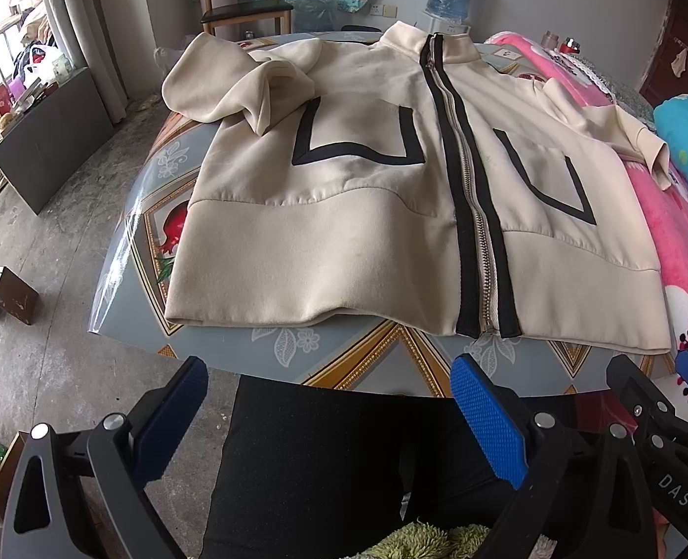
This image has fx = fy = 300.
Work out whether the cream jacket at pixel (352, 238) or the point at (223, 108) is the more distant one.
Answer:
the point at (223, 108)
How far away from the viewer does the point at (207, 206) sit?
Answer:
~20.5 centimeters
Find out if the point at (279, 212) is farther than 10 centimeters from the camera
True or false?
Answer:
true
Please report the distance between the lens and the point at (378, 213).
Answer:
~19.3 centimeters
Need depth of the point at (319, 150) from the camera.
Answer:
~24.5 centimeters
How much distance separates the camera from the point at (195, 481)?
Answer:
~48.4 centimeters
